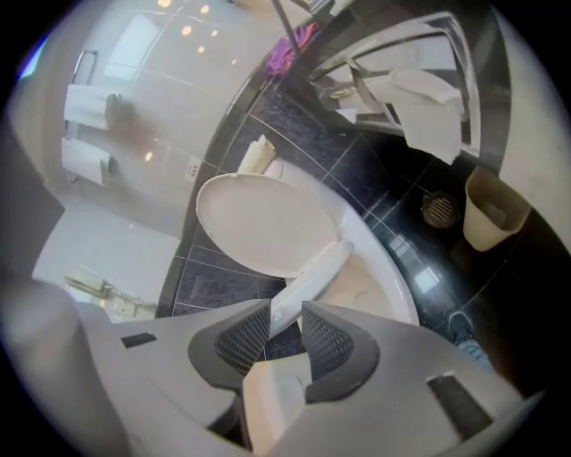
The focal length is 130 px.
### Compute the norm of the vector from the surface at (380, 183) to the surface at (349, 299). [millimeters]
648 millimetres.

### how far the surface at (202, 249) from the surface at (368, 300)
[millimeters]
865 millimetres.

### Depth-wise, how much farther is the surface at (380, 183) than the surface at (368, 300)? [millimeters]
191 millimetres.

### Report the point-to-point distance between the surface at (261, 283) and the surface at (309, 172). [millimeters]
671 millimetres.

### Is distance camera to the surface at (309, 172) smaller than 260 millimetres? (yes/no)
No.

### distance from camera to the surface at (349, 299)? [millimeters]
509 millimetres.

